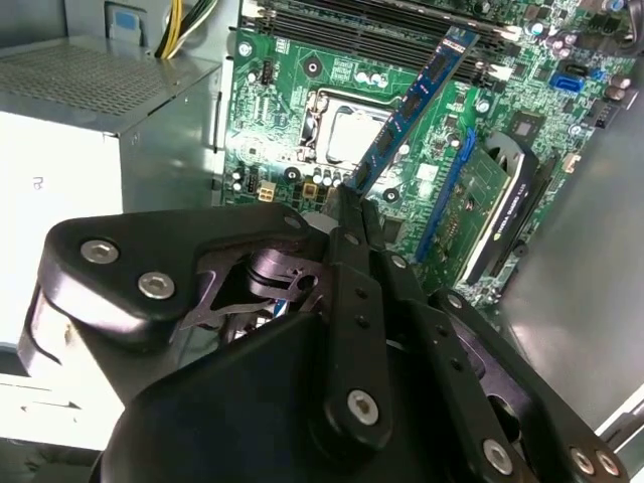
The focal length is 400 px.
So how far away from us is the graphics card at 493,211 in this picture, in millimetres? 225
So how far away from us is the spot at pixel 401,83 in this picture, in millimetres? 254
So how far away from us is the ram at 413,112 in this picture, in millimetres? 161
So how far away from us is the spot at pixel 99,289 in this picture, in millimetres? 66
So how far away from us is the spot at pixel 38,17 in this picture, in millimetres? 224
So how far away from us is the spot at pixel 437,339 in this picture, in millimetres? 90
